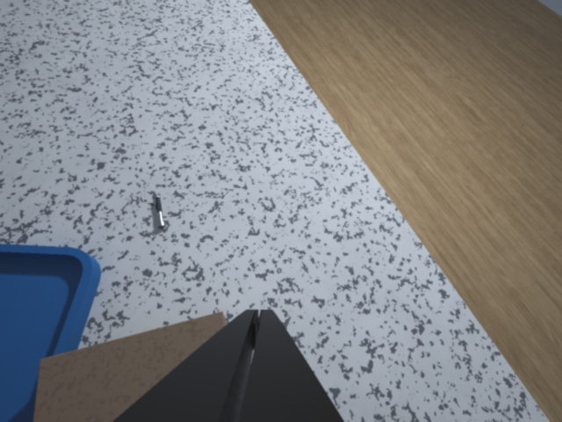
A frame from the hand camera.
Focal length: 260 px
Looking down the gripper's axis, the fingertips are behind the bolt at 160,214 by 17.7 cm.
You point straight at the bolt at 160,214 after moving 12.9 cm left and 5.0 cm up.
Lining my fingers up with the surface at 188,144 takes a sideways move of 11.8 cm left.
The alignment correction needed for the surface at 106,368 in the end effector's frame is 11.9 cm left and 6.3 cm down.
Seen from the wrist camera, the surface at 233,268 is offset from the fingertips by 4.3 cm left.
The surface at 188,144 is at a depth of 36.6 cm.
